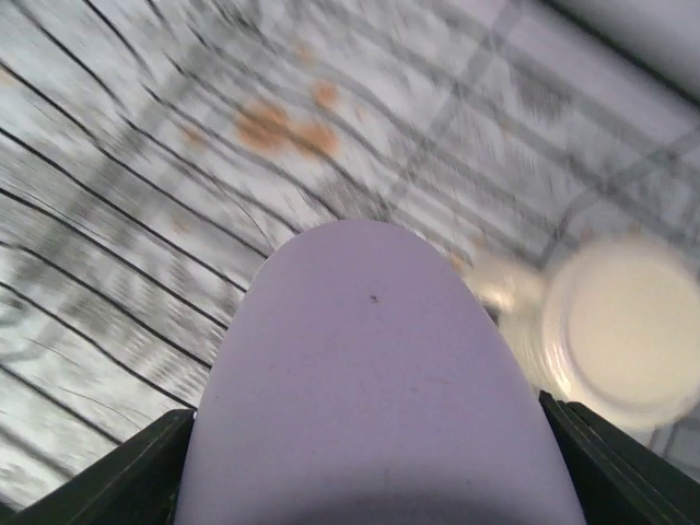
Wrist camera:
Say how far the surface at (699, 256) is from the surface at (628, 167). [centimeters] Format: JSON
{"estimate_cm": 9.2}

Which is closer: the surface at (699, 256), the surface at (638, 490)? Format: JSON
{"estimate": "surface at (638, 490)"}

Please give distance of the surface at (553, 405) from the surface at (638, 490). [centimeters] Format: JSON
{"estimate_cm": 2.8}

Would you say the surface at (628, 167) sits under 24 centimeters away from the camera? Format: JSON
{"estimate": false}

How far away does the surface at (553, 405) sit from the point where this was shot? [centimeters] Format: JSON
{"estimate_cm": 9.0}

how far away is the surface at (314, 200) from the surface at (413, 372)
[centimeters] Format: JSON
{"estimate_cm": 29.0}

